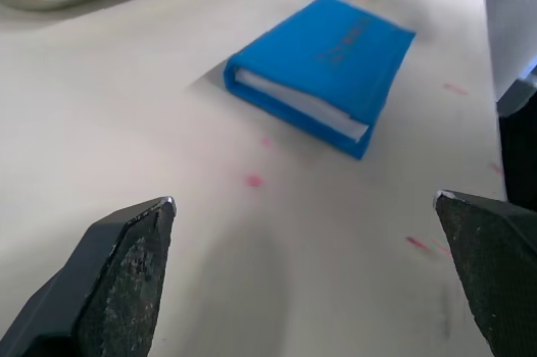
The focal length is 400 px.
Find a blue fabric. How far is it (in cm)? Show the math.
Pixel: (334, 52)
Endpoints: (258, 38), (386, 95)
Span in pixels = sqrt((386 - 258)^2 + (95 - 38)^2) = 140 px
Real span: about 7.9 cm
Depth = focal length * real span / span in pixels = 400 * 7.9 / 140 = 22.6 cm
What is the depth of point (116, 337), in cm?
6.5
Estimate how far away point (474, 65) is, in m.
0.374
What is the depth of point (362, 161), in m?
0.211
